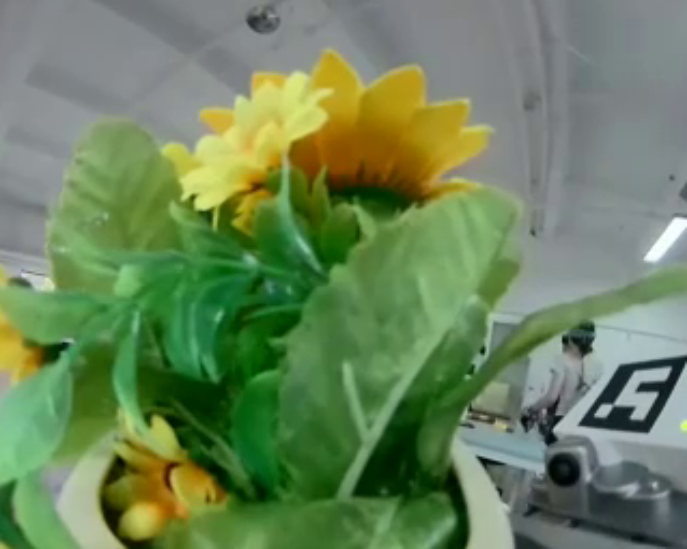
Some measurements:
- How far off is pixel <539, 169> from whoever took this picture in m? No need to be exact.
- Roughly 3.6 meters.
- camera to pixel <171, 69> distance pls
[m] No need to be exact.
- Roughly 2.9 meters.
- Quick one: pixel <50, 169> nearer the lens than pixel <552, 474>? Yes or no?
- No.
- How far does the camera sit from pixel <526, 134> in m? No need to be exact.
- Roughly 3.2 meters.
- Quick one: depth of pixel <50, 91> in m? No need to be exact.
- Roughly 2.6 meters.
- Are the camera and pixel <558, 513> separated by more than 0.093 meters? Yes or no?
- Yes.
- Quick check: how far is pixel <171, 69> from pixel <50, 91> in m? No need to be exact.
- Roughly 1.4 meters.
